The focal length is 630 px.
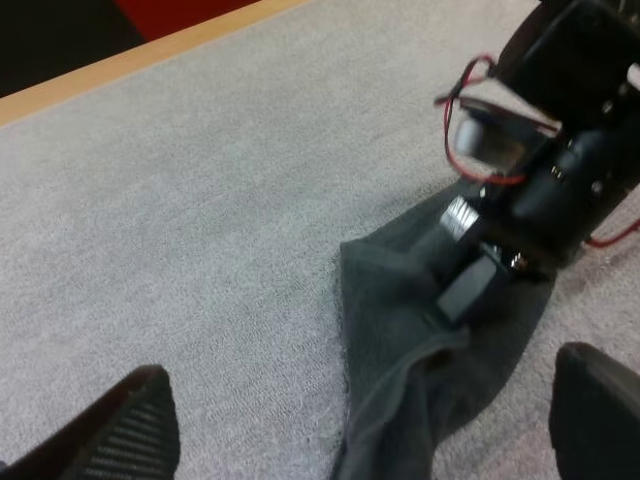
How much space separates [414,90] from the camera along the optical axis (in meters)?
0.617

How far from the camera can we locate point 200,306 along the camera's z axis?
1.495 feet

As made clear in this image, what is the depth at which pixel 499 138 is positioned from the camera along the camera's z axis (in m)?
0.362

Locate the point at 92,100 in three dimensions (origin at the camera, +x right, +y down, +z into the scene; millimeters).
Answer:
(-211, -129, 595)

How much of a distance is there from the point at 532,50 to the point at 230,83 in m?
0.360

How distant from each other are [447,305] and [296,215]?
16.3 cm

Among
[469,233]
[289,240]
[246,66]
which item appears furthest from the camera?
[246,66]

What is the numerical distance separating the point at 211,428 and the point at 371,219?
0.209 m

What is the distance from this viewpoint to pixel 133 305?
455mm

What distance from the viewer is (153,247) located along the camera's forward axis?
1.604 feet

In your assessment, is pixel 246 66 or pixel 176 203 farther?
pixel 246 66

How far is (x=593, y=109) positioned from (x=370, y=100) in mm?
302

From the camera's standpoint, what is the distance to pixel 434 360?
398mm

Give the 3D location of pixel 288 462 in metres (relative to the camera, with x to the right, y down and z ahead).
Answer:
(-0.019, 0.137, 0.385)

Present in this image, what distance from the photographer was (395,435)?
376 mm

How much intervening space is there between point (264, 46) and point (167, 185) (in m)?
0.208

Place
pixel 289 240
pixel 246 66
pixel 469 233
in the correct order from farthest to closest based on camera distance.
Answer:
pixel 246 66
pixel 289 240
pixel 469 233

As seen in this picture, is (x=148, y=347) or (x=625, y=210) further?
(x=625, y=210)

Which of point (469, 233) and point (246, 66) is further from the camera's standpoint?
point (246, 66)

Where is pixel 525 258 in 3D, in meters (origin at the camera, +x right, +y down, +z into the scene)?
(0.121, 0.011, 0.368)

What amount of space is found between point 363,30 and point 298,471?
0.471 meters

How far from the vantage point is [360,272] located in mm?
459

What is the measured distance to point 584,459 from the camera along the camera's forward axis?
88mm
